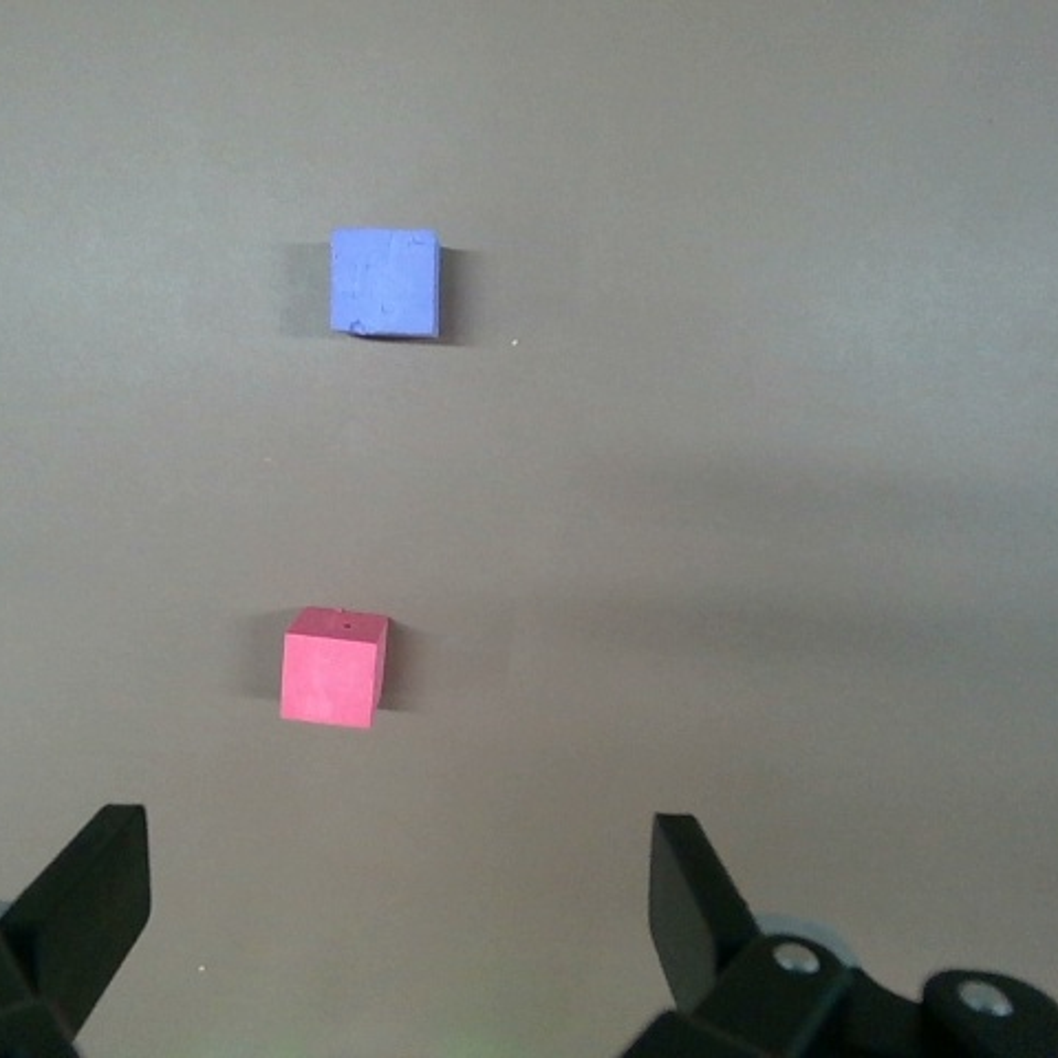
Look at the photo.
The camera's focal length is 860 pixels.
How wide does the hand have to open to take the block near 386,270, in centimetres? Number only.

6.2

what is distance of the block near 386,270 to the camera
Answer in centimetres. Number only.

50.0

